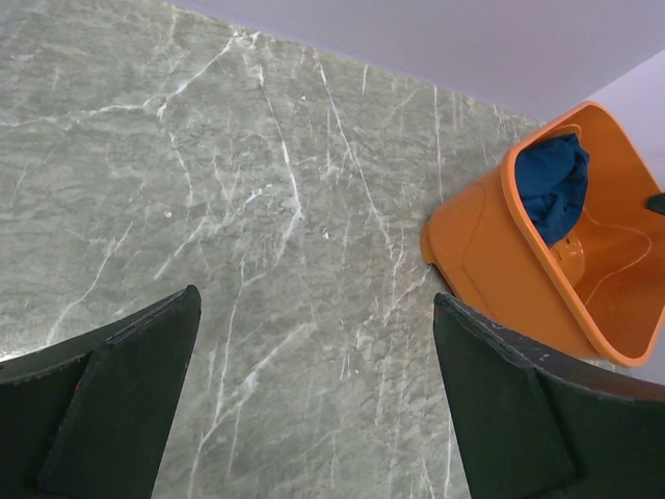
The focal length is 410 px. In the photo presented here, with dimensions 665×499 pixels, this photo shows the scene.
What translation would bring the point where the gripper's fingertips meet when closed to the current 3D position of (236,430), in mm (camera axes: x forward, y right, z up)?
(215, -79, -143)

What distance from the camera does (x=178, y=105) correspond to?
17.33 inches

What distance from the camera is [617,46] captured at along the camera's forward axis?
69.3 centimetres

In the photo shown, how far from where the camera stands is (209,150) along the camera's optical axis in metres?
0.441

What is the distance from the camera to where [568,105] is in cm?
84.6

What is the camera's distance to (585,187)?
2.150 ft

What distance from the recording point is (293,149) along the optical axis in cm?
50.1

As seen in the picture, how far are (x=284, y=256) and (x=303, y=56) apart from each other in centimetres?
30.1

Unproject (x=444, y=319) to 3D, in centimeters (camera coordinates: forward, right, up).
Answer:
(13.6, 3.8, -2.3)

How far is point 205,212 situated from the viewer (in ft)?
1.365

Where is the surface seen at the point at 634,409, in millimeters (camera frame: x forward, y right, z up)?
(50, 38, -19)

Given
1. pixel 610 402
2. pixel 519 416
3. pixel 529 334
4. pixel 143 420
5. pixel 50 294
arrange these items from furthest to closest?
pixel 529 334 → pixel 50 294 → pixel 143 420 → pixel 519 416 → pixel 610 402

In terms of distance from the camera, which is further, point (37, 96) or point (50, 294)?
point (37, 96)

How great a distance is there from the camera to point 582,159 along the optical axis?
63.5 cm

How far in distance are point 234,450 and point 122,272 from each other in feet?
0.610

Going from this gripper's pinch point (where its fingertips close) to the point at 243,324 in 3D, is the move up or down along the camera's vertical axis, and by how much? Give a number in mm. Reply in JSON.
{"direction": "down", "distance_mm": 53}

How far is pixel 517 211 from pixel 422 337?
19.3 cm

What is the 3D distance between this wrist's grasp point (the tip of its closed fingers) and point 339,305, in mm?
315

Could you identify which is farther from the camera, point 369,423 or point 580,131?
point 580,131

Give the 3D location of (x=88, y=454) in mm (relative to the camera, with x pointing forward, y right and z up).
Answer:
(83, -50, -42)

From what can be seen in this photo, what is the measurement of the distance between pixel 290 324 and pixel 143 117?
26.1cm

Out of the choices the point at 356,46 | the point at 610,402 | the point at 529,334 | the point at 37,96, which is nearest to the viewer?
the point at 610,402

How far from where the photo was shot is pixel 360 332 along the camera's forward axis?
1.519 ft

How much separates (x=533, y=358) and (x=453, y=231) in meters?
0.430

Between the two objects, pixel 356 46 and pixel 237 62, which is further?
pixel 356 46

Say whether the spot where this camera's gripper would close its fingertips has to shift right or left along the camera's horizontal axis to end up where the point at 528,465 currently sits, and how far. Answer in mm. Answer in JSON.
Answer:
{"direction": "right", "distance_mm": 44}

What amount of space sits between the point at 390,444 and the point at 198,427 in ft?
0.675
